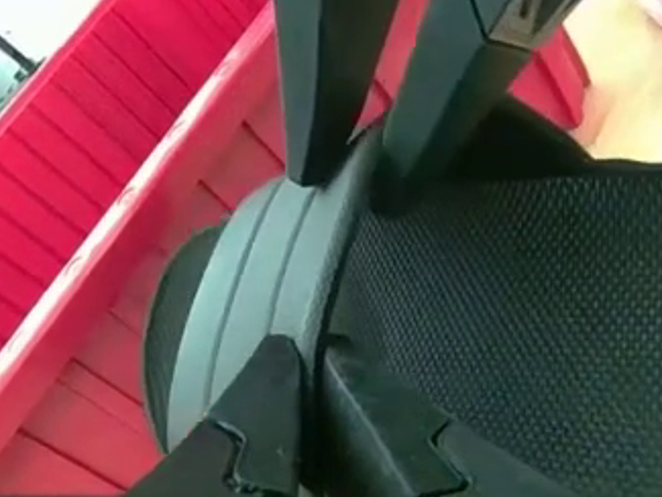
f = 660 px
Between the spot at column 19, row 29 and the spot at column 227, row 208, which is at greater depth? The spot at column 19, row 29.
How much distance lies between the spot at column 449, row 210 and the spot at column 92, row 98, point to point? 581 millimeters.
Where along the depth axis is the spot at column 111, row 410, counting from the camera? 246 millimeters.
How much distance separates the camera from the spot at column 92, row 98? 630 millimeters.
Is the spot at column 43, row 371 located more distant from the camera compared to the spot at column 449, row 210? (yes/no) Yes.
